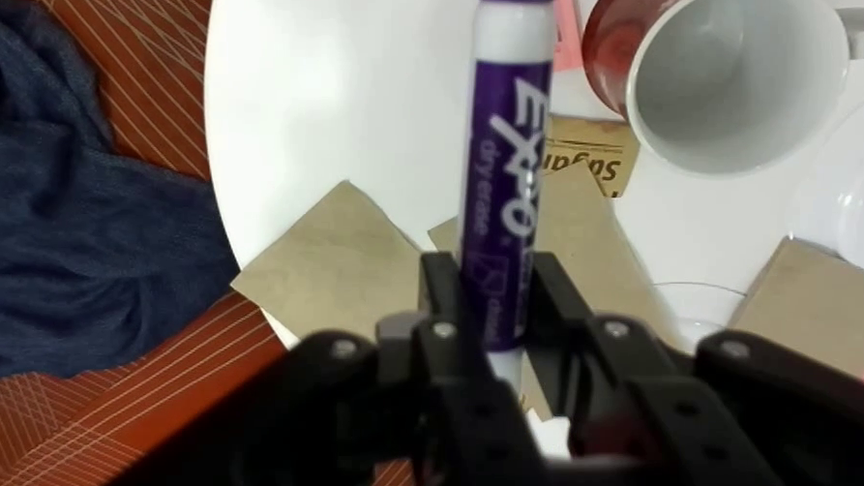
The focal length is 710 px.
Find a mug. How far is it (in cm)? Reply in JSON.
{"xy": [720, 48], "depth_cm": 38.9}
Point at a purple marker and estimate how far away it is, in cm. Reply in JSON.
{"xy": [504, 134], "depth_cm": 14.3}
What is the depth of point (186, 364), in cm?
78.1
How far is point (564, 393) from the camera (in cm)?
14.0
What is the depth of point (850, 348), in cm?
47.3
